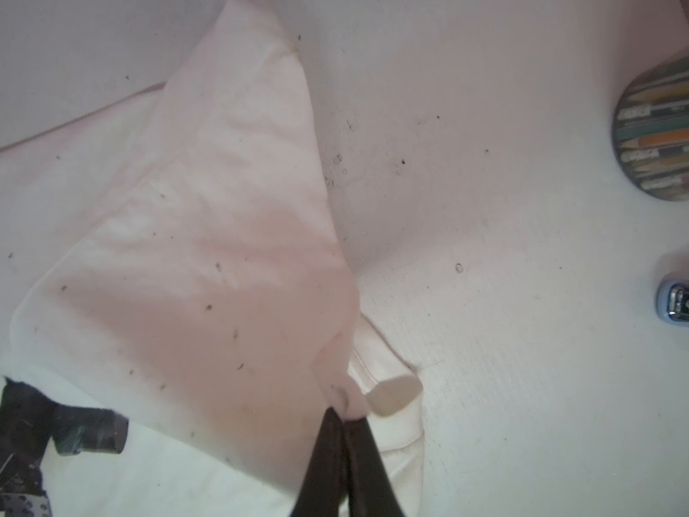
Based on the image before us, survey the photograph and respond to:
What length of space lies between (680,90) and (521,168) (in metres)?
0.081

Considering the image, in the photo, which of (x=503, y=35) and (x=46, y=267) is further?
(x=503, y=35)

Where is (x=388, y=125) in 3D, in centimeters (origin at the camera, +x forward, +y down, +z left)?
(18.2, -7.9, -2.8)

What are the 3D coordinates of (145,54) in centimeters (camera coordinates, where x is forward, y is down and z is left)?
(17.3, -11.6, 12.0)

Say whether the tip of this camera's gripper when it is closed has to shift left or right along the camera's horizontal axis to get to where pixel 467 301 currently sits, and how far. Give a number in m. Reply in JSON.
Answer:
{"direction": "right", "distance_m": 0.080}

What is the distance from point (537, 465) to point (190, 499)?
0.217m

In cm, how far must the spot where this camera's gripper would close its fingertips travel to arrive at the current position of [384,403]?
8.5

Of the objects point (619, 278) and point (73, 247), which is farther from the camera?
point (619, 278)

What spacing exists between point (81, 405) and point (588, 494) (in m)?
0.321

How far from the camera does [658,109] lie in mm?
169

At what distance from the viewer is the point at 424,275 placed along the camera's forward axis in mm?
183

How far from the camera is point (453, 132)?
18.5 centimetres

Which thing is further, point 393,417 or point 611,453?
point 611,453

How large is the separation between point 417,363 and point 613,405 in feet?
0.434

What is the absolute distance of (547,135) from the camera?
0.189m

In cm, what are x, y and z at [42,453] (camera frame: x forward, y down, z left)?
(16.8, 10.8, 17.8)

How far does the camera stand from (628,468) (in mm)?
191

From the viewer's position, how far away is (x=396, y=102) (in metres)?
0.183

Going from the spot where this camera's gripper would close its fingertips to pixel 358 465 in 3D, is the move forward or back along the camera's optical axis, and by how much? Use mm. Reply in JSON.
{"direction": "back", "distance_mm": 26}

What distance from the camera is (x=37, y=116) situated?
0.551ft

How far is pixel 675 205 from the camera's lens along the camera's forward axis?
0.194 m

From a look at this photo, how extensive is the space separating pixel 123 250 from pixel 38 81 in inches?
4.33

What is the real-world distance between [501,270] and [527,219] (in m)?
0.036

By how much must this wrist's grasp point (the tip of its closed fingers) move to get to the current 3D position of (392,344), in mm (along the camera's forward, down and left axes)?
(88, 1, -33)

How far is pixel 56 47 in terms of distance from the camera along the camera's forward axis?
0.170 m
